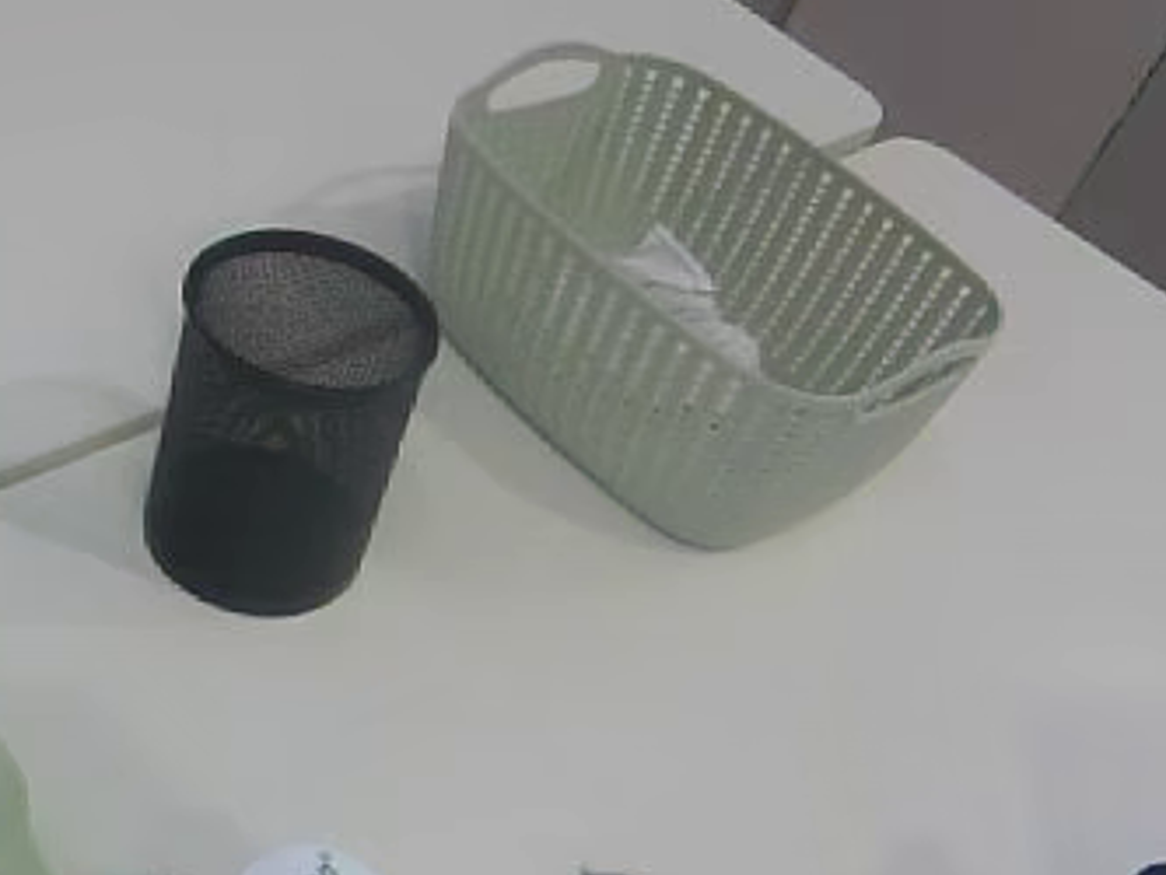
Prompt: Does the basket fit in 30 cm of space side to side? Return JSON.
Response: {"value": true}

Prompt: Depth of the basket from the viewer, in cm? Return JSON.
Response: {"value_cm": 71.3}

